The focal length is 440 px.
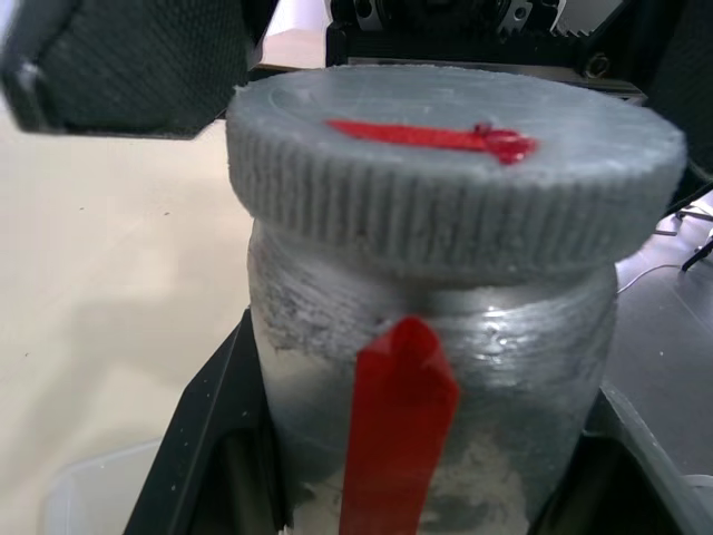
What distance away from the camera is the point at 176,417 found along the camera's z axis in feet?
0.200

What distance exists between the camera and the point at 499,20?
0.104 m

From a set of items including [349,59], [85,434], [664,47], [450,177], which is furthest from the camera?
[85,434]

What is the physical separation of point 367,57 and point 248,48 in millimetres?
37

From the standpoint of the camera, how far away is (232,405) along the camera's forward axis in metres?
0.060

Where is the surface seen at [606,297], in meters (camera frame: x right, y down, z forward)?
(0.034, 0.004, 0.060)

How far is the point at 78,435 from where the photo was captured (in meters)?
0.228

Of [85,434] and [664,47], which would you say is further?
[85,434]

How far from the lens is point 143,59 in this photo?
0.060 metres

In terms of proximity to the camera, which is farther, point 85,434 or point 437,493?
point 85,434

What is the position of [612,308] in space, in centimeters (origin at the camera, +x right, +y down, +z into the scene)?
(3.6, 0.6, 6.1)

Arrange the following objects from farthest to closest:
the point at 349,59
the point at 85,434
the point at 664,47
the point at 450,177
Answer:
the point at 85,434 > the point at 349,59 > the point at 664,47 > the point at 450,177

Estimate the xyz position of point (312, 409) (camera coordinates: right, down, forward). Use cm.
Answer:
(-0.6, 1.8, 5.7)

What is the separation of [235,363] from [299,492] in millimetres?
21

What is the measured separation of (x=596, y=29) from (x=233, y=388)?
102 millimetres

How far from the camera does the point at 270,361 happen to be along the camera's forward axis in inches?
2.34

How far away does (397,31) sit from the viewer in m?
0.104

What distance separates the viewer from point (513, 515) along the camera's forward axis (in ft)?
0.200

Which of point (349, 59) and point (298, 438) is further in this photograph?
point (349, 59)

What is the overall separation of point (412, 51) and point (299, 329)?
0.082 meters

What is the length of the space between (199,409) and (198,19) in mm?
56

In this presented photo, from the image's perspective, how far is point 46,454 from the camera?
0.714 feet

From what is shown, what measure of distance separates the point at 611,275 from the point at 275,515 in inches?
2.36
